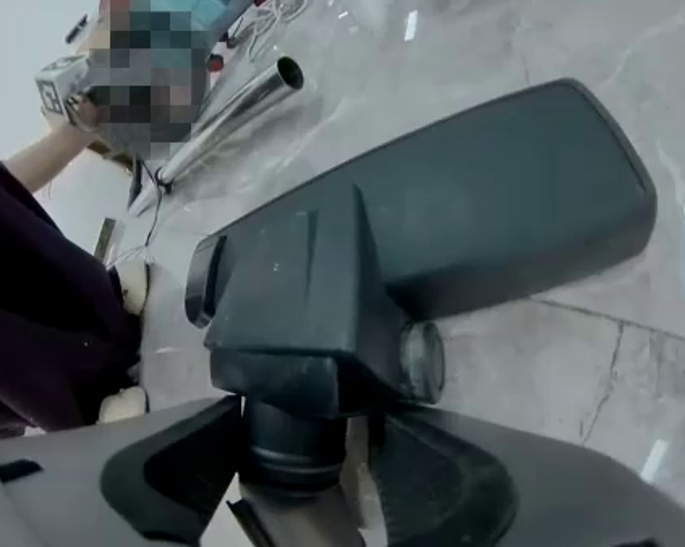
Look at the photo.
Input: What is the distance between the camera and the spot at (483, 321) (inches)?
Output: Estimated at 3.8 inches.
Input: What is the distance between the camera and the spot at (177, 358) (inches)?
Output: Estimated at 9.2 inches.
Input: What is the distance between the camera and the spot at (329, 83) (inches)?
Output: Estimated at 7.8 inches.
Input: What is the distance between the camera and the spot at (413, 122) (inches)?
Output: Estimated at 5.5 inches.
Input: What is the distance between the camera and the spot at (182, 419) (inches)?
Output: Estimated at 2.4 inches.
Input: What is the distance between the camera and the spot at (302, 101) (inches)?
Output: Estimated at 8.6 inches.
